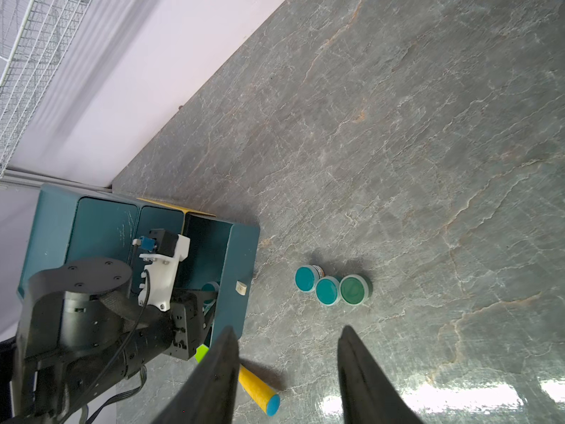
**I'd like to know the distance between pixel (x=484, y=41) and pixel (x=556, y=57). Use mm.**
70 mm

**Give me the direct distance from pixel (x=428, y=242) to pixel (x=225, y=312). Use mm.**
299 mm

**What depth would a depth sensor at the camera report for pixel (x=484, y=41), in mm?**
277 mm

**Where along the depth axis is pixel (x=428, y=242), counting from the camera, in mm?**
282 mm

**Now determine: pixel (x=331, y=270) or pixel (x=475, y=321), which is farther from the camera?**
Pixel (x=331, y=270)

